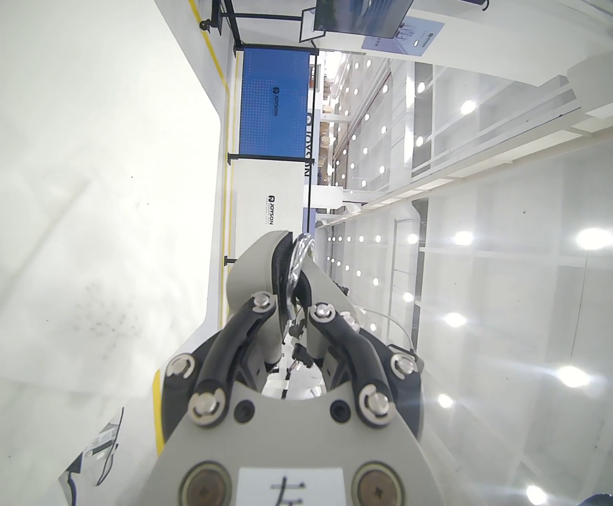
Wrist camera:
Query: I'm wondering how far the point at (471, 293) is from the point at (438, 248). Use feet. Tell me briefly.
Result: It's about 6.2 feet.
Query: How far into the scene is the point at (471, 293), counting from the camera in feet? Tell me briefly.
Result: 22.6 feet or so.
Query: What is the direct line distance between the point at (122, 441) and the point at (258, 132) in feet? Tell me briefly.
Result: 10.8 feet or so.
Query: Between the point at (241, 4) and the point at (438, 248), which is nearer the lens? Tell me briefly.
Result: The point at (241, 4) is the nearer one.
